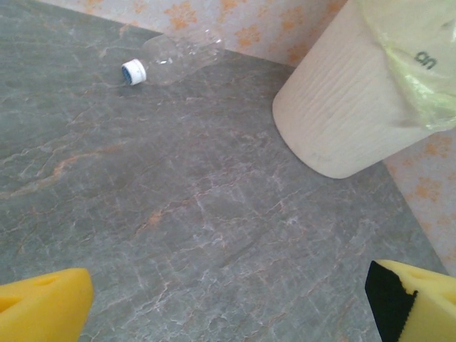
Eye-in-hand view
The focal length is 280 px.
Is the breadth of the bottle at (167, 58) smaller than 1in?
No.
